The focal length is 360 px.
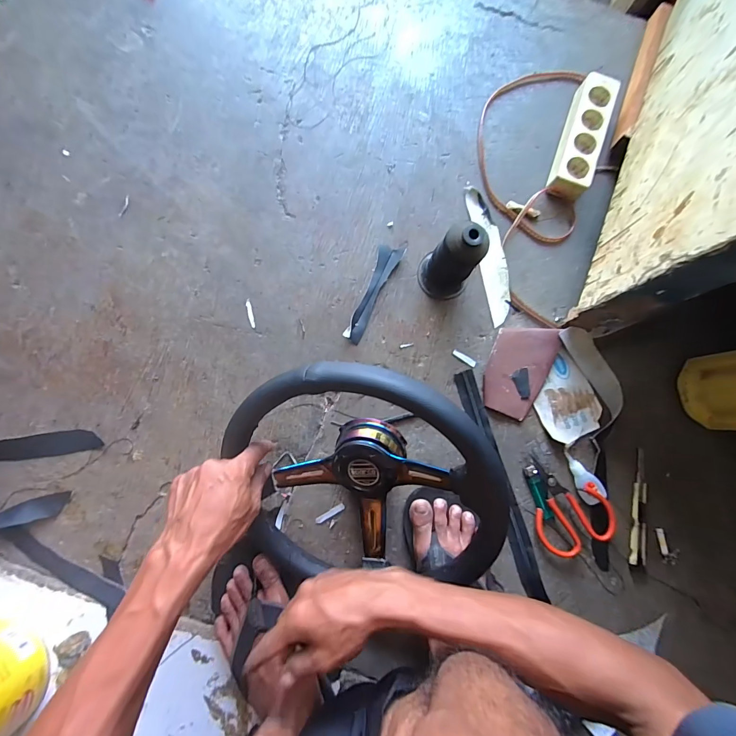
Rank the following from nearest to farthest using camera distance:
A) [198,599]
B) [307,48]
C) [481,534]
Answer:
[481,534] → [198,599] → [307,48]

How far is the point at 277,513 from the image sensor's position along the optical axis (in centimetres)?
52.8

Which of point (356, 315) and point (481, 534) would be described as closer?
point (481, 534)

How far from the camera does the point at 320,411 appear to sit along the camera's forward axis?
21.18 inches

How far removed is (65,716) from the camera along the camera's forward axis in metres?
0.255

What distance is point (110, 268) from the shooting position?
538 millimetres

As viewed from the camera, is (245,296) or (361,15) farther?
(361,15)

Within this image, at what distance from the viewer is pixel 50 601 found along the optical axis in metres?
0.482

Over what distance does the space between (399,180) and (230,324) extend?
14.02 inches

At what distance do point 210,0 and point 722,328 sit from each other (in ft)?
3.134

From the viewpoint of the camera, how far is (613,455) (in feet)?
1.843

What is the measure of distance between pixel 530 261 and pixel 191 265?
0.539m

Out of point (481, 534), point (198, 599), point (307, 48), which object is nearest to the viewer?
point (481, 534)

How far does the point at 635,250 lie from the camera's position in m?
0.432

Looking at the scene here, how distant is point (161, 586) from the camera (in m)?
0.310

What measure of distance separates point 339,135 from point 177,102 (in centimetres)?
26.5

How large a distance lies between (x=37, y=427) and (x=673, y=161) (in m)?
0.914

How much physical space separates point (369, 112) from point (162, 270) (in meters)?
0.421

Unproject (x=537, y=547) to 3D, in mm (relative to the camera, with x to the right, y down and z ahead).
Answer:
(250, 265, 525)

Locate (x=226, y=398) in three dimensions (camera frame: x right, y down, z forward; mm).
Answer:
(-211, 45, 531)

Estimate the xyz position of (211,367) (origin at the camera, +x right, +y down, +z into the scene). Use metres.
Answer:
(-0.235, 0.000, 0.534)

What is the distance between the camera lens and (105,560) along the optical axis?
505 millimetres

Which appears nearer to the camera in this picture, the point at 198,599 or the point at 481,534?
the point at 481,534
